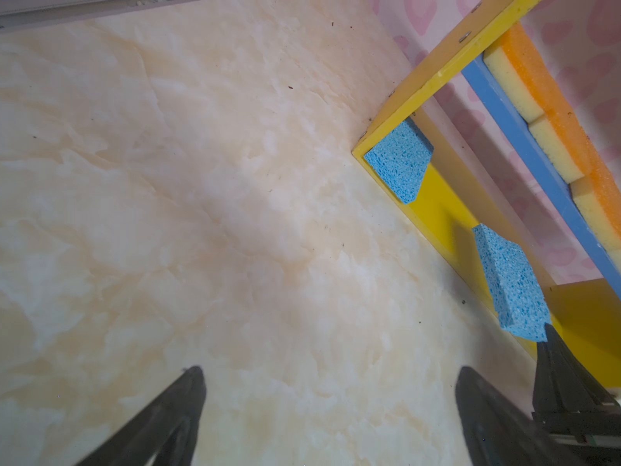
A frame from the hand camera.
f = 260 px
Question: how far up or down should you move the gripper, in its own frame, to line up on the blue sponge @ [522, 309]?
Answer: 0.10 meters down.

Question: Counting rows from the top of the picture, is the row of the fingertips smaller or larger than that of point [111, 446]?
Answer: Smaller.

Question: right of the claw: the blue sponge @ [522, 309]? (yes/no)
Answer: Yes.

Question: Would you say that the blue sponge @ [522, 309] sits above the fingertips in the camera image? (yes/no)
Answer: Yes.

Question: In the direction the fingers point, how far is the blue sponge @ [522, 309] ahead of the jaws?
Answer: 0.14 meters.

